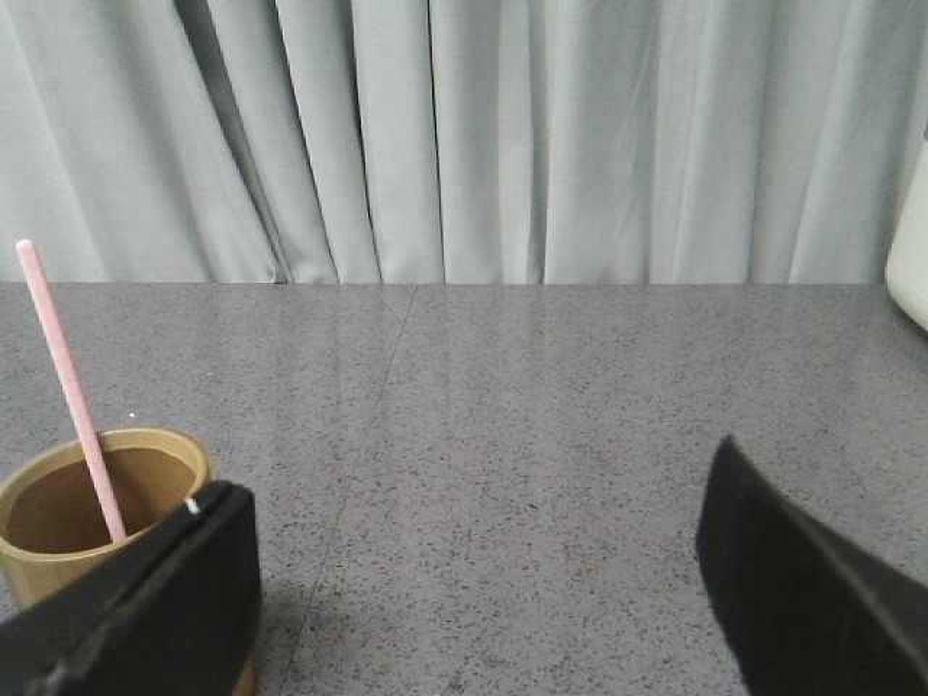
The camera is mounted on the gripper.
**Is the pale pink chopstick to the gripper's left or to its right?
A. right
B. left**
B

**How deep is the pale pink chopstick relative to the fingertips, in the gripper's pointing direction?
A. 7.5 inches
B. 4.2 inches
C. 23.6 inches
D. 13.3 inches**
A

